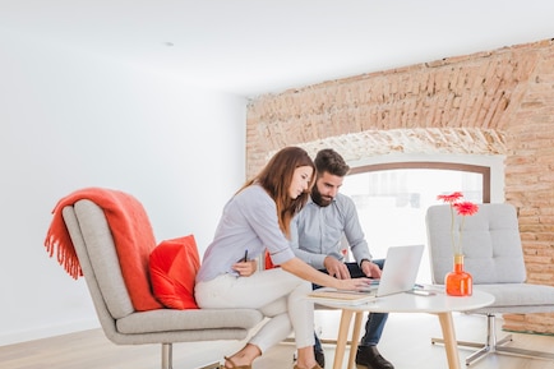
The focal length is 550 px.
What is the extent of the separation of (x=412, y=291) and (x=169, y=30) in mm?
2798

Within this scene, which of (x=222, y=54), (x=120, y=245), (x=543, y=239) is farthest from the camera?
(x=222, y=54)

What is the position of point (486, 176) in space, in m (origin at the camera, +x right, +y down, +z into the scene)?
(2.04, -0.08, 5.21)

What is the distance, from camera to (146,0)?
12.2 feet

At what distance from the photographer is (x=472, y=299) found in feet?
7.37

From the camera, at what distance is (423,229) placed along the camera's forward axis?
581 centimetres

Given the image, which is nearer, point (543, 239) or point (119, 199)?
point (119, 199)

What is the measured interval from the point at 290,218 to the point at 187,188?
2.97 metres

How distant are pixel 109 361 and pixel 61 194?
1684 millimetres

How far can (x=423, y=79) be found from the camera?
4.84 metres

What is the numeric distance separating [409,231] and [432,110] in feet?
5.49

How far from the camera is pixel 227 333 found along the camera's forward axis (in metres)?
2.28

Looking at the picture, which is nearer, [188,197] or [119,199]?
[119,199]

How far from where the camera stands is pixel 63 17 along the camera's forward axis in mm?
3989

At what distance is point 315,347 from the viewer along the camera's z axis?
3164 mm

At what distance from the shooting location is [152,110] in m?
5.20

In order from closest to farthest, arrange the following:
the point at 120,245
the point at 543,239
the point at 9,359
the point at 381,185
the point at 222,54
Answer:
the point at 120,245 → the point at 9,359 → the point at 543,239 → the point at 222,54 → the point at 381,185

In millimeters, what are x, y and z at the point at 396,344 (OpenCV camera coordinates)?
(789, 1055, 3522)

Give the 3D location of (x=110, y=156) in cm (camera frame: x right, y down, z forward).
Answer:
(-141, -23, 481)

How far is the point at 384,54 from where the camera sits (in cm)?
466

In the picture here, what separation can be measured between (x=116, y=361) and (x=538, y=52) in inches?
148

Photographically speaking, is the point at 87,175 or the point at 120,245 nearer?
the point at 120,245

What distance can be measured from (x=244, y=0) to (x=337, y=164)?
137 centimetres
